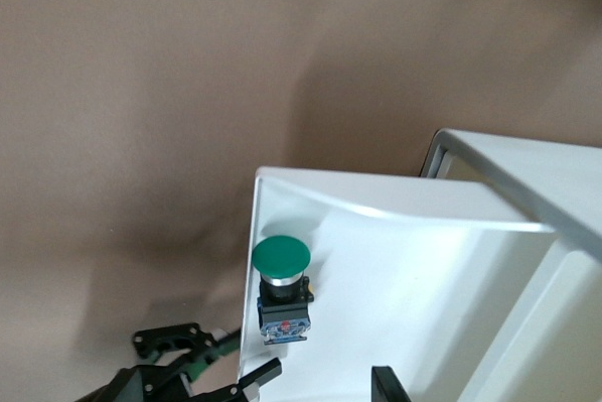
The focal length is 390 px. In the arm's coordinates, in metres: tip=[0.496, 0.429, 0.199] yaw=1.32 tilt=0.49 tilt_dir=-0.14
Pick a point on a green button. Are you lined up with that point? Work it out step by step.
Green button: at (281, 256)
Spot straight below the gripper: (252, 224)
Gap right in the image ≈ 0.017 m
Gap up in the image ≈ -0.015 m
Image right, in the arm's axes = (cos(yaw), sin(yaw)) = (cos(1.32), sin(1.32)) = (0.248, 0.969)
Image up, in the arm's axes = (-sin(yaw), cos(yaw)) = (-0.969, 0.248)
Move = gap right · image right + gap up · image up = 0.017 · (0.248, 0.969) + (-0.015) · (-0.969, 0.248) = (0.019, 0.013) m
Target = tip + move = (0.496, 0.429) + (0.019, 0.013) = (0.515, 0.442) m
Length of the move = √(0.019² + 0.013²) = 0.023 m
Lined up (within 0.02 m)? 0.023 ≥ 0.02, so no
